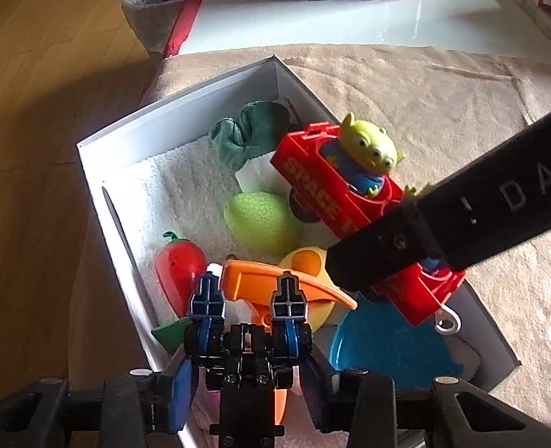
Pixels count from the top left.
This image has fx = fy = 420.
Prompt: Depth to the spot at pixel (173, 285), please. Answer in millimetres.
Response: 310 mm.

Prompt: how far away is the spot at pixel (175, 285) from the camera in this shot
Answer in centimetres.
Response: 31.0 cm.

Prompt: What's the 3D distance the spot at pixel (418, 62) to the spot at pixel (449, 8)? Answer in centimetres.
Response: 21.1 cm.

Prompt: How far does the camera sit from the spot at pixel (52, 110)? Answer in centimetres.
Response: 102.1 cm.

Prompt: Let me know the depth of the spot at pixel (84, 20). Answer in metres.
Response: 1.289 m.

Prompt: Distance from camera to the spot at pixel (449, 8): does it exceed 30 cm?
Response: Yes.

